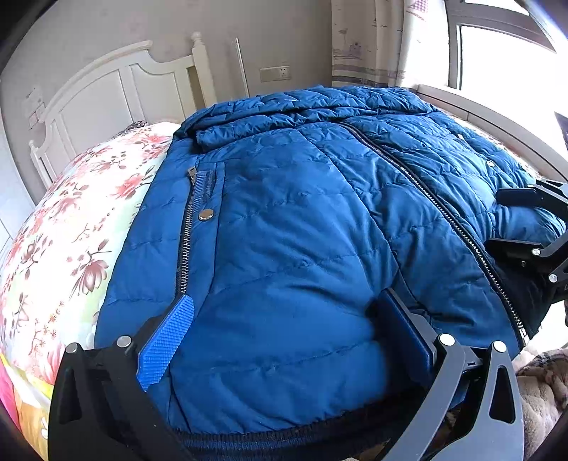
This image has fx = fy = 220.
**Question:** Which sits in front relative to the camera, the surface at (417, 92) or the surface at (289, 83)? Use a full sentence.
**Answer:** Between the surface at (289, 83) and the surface at (417, 92), the nearer to the camera turns out to be the surface at (417, 92).

**Question:** What depth does the camera see the surface at (189, 164) at? Use a full sentence.
**Answer:** The distance from the camera to the surface at (189, 164) is 9.3 inches.

**Question:** Is the surface at (346, 381) set back farther from the camera than the surface at (191, 135)? (Y/N)
**Answer:** N

**Question:** Is the surface at (345, 60) less than 10 inches away from where the picture was taken? (Y/N)
**Answer:** N

**Question:** Tell me the distance from the viewpoint to the surface at (272, 373). Use a full sentence.
**Answer:** Measured from the camera, the surface at (272, 373) is 3.1 inches away.

**Question:** How much is the distance from the surface at (189, 164) to the surface at (191, 135)? Use a full sentence.
**Answer:** The straight-line distance between the surface at (189, 164) and the surface at (191, 135) is 3.9 inches.

